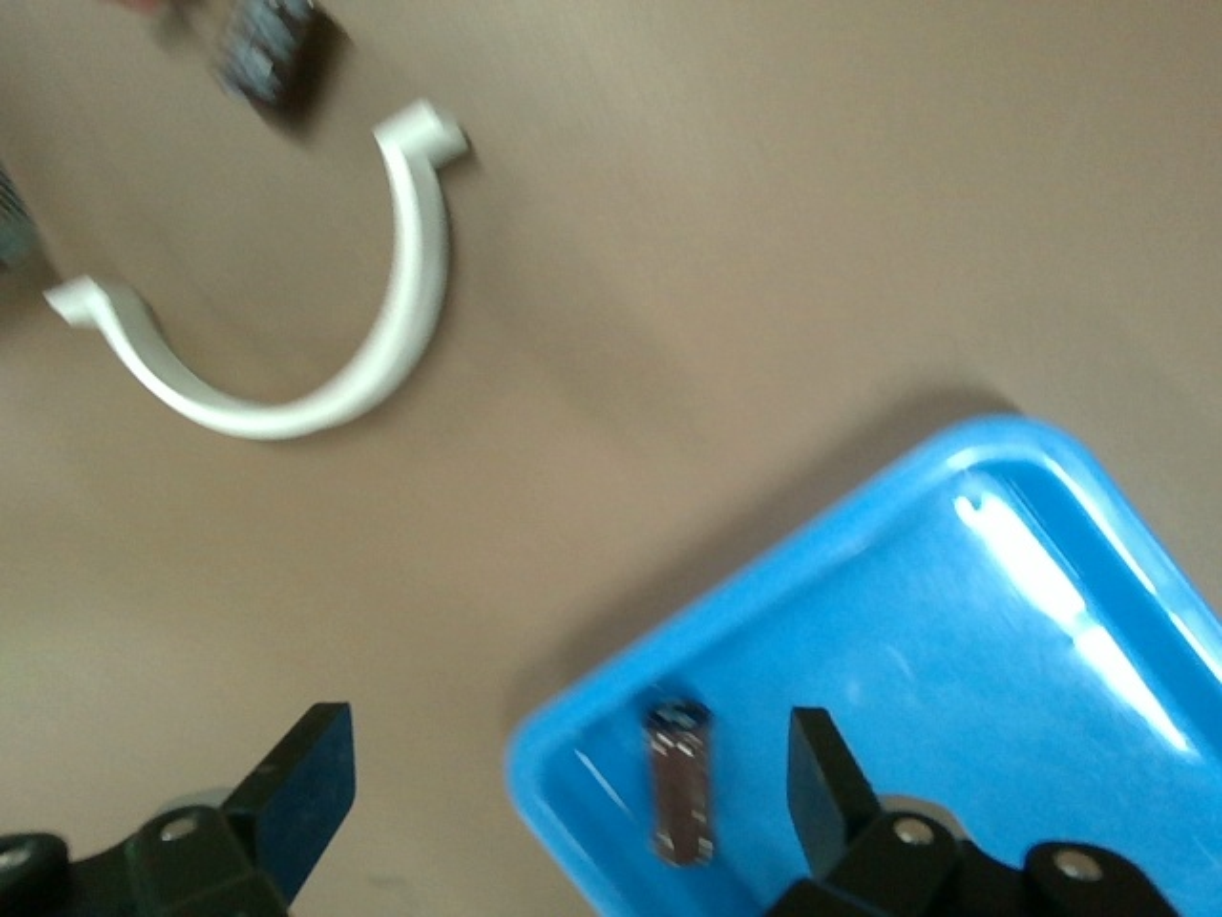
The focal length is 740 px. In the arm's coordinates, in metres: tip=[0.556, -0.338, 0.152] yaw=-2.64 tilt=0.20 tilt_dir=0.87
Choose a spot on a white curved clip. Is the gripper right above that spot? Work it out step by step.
White curved clip: at (417, 142)
Spot straight below the gripper: (660, 555)
Gap right in the image ~ -0.089 m
Gap up in the image ~ 0.165 m
Image right, in the arm's axes = (cos(yaw), sin(yaw)) = (cos(-2.64), sin(-2.64)) = (-0.877, -0.481)
Image up, in the arm's axes = (-sin(yaw), cos(yaw)) = (0.481, -0.877)
Move = gap right * image right + gap up * image up = -0.089 * (-0.877, -0.481) + 0.165 * (0.481, -0.877) = (0.157, -0.102) m
Goal = tip + move = (0.556, -0.338) + (0.157, -0.102) = (0.713, -0.440) m
Length of the move = sqrt(0.157**2 + (-0.102)**2) = 0.187 m
Lined up (within 0.02 m)? 0.187 >= 0.02, so no
